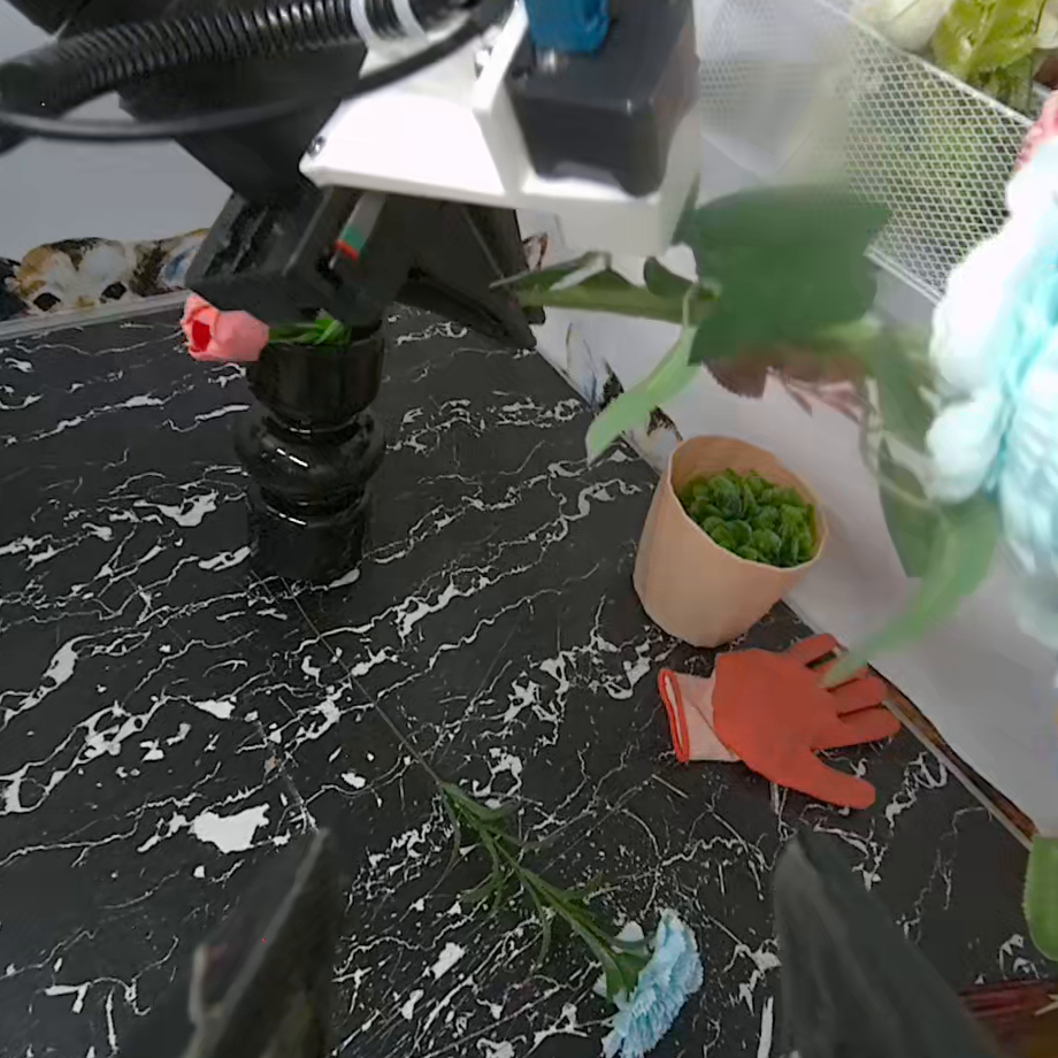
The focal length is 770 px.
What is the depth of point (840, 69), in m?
0.472
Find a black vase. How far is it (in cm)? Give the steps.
Position in the image: (311, 437)
Opposite edges: (238, 456), (381, 454)
Span in the image = sqrt((381 - 238)**2 + (456 - 454)**2) = 143 px
Physical span ~ 8.9 cm
Depth = focal length * physical span / span in the image = 770 * 8.9 / 143 = 47.9 cm
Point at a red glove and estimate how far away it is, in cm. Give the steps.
Position in the image: (779, 715)
Opposite edges: (664, 670), (888, 737)
Span in the image = sqrt((888 - 664)**2 + (737 - 670)**2) = 234 px
Physical span ~ 18.9 cm
Depth = focal length * physical span / span in the image = 770 * 18.9 / 234 = 62.2 cm
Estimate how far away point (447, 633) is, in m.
0.587
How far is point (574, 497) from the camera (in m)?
0.726
